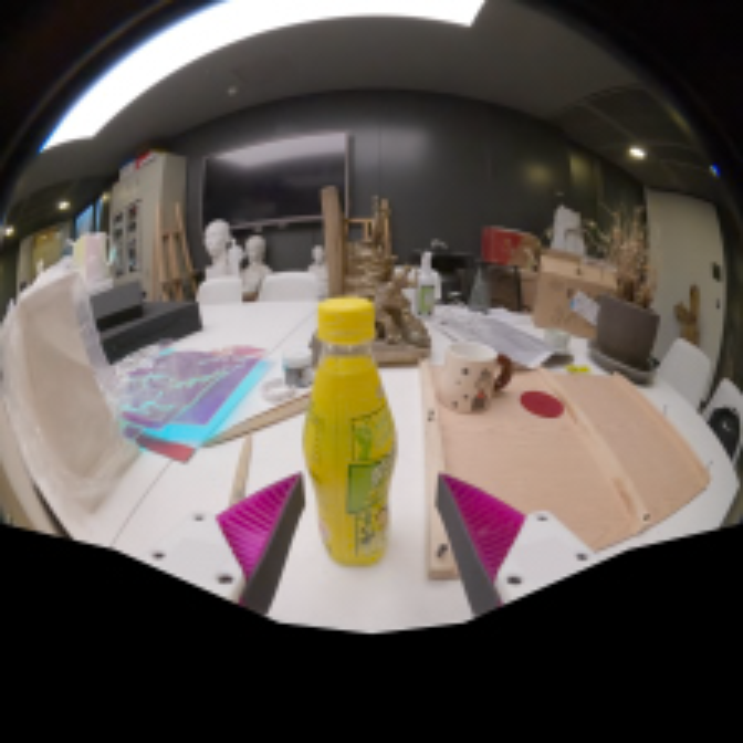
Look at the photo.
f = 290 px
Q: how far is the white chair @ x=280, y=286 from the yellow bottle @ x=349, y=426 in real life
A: 63.7 inches
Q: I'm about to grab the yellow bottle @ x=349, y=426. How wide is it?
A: 2.0 inches
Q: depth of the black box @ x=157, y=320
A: 27.7 inches
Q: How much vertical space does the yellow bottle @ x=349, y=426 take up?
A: 8.8 inches
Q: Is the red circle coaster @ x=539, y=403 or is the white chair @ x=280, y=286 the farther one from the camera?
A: the white chair
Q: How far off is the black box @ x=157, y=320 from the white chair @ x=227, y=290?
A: 44.2 inches
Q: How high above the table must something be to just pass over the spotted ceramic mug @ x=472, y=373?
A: 3.6 inches
